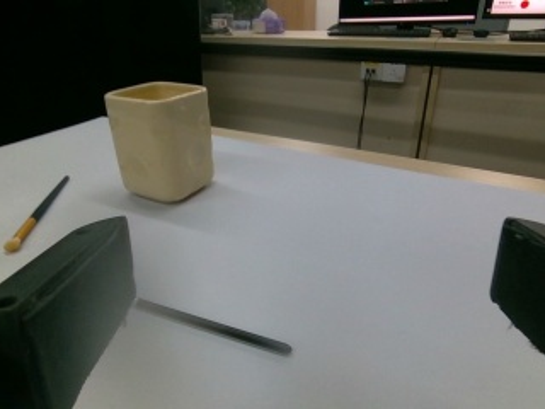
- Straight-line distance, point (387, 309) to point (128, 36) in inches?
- approx. 47.7 inches
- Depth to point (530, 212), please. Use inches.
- approx. 14.3 inches
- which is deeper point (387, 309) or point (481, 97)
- point (481, 97)
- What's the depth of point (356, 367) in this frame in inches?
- approx. 8.4 inches
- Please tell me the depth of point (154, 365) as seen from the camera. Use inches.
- approx. 8.6 inches
